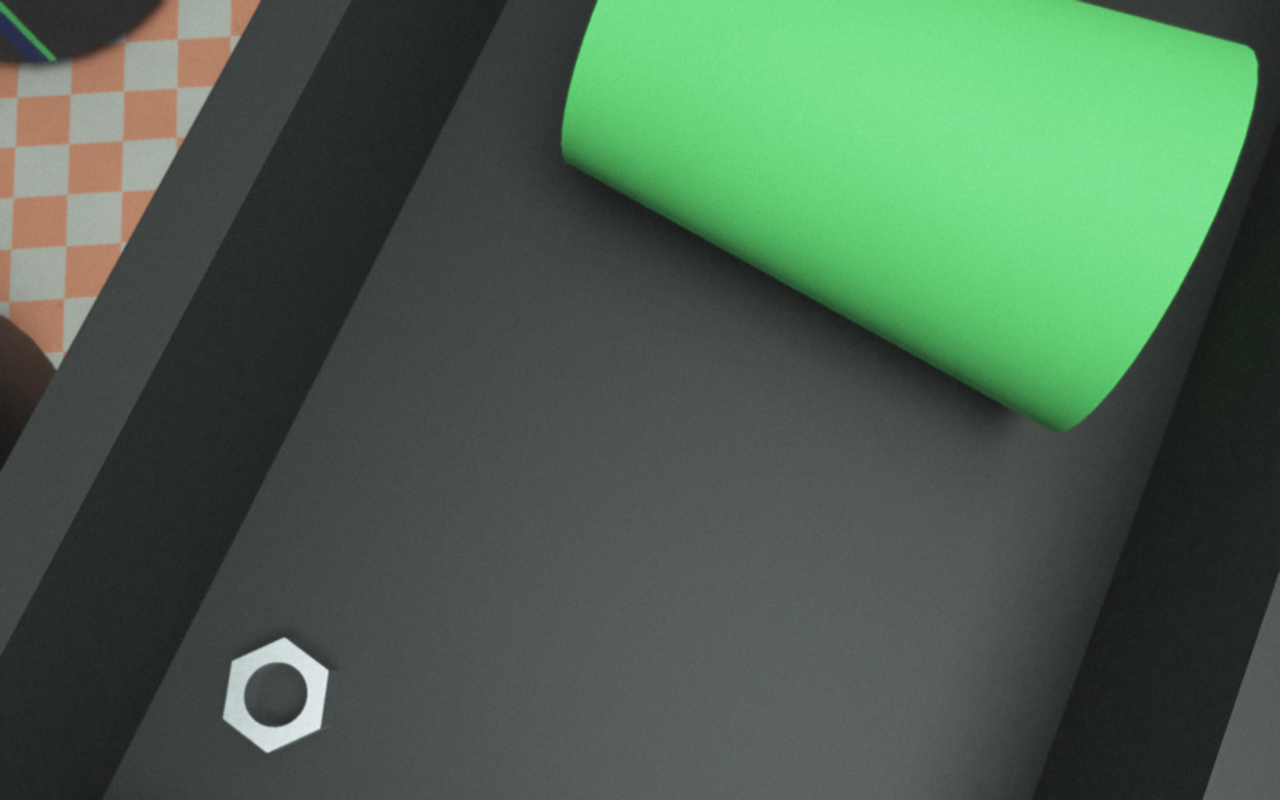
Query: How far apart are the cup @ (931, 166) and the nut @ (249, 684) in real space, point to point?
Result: 16.4 cm
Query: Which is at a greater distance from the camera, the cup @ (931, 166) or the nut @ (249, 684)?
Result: the nut
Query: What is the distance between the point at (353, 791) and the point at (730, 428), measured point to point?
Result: 10.8 cm
